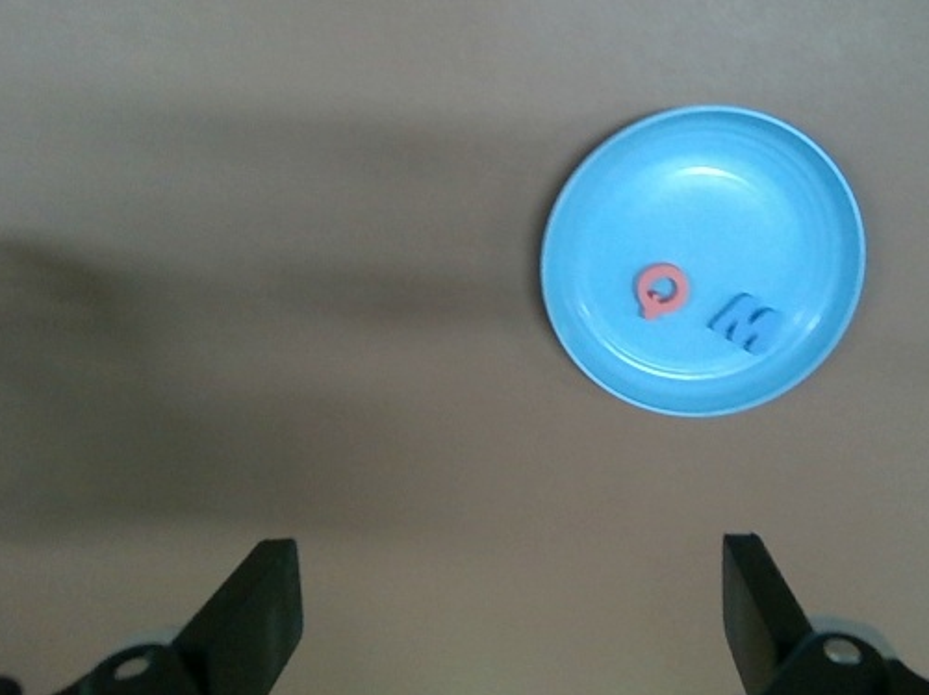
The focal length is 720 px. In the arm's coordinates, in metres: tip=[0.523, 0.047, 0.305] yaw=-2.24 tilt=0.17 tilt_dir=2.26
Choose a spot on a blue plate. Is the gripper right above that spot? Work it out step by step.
Blue plate: pixel (703, 143)
Going straight down, the gripper lands at: (554, 251)
Error right in the picture ≈ 0.091 m
Error up in the picture ≈ 0.063 m
Picture right, in the arm's axes = (cos(yaw), sin(yaw)) = (cos(-2.24), sin(-2.24)) = (-0.620, -0.784)
Picture up, in the arm's axes = (-sin(yaw), cos(yaw)) = (0.784, -0.620)
Move = error right × picture right + error up × picture up = 0.091 × (-0.620, -0.784) + 0.063 × (0.784, -0.620) = (-0.007, -0.110) m
Target = tip + move = (0.523, 0.047) + (-0.007, -0.110) = (0.516, -0.063) m
Length of the move = √((-0.007)² + (-0.110)²) = 0.110 m
Lined up (within 0.02 m)? 0.110 ≥ 0.02, so no
